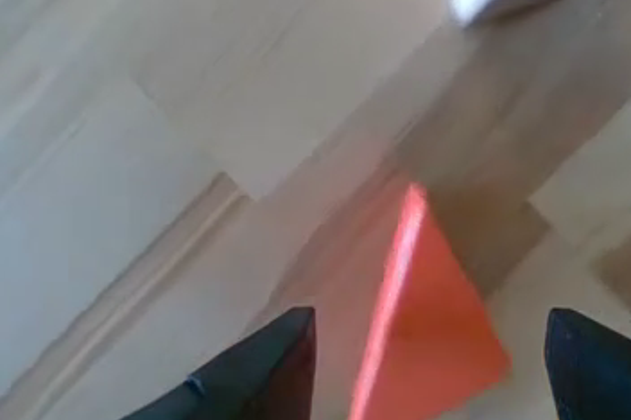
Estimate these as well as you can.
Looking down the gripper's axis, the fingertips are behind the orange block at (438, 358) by 10 millimetres.
